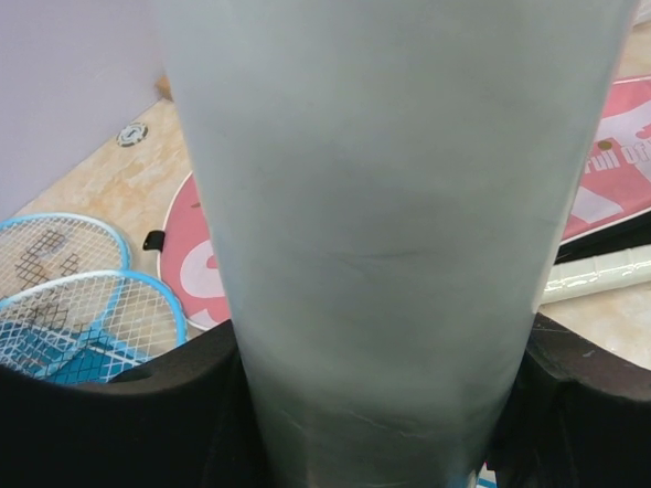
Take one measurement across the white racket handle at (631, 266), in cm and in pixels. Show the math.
Actual span ≈ 2.6 cm
Edges: (628, 249), (635, 284)
Span in pixels = √((635 − 628)² + (284 − 249)²) = 36 px
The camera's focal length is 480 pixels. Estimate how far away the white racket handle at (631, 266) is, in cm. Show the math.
Distance = focal length × actual span ÷ span in pixels = 480 × 2.6 ÷ 36 = 34.7 cm
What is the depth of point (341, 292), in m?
0.066
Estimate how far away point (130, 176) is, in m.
0.550
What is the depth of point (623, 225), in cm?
37.0
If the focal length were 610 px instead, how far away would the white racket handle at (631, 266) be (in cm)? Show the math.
Distance = focal length × actual span ÷ span in pixels = 610 × 2.6 ÷ 36 = 44.1 cm
